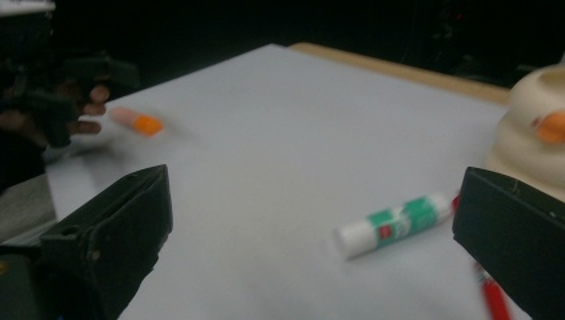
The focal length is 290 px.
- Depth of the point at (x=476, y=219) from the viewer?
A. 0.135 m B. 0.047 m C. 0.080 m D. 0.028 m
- C. 0.080 m
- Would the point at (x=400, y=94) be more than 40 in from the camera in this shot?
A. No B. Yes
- A. No
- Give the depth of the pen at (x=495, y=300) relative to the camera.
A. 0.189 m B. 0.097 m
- A. 0.189 m
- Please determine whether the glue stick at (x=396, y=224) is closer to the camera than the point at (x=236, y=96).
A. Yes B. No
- A. Yes
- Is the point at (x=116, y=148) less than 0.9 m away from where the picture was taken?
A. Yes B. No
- A. Yes
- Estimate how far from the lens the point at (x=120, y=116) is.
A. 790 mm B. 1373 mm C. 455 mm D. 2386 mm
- C. 455 mm
